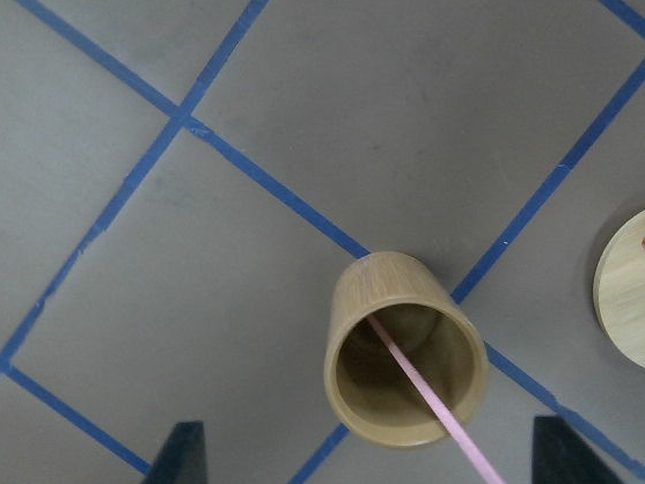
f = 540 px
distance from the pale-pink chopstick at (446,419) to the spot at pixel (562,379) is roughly 17 cm
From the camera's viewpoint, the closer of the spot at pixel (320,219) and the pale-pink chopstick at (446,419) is the pale-pink chopstick at (446,419).
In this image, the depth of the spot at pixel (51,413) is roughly 42 cm.
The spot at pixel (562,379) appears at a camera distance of 40 cm.
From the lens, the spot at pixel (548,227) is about 38 cm away.
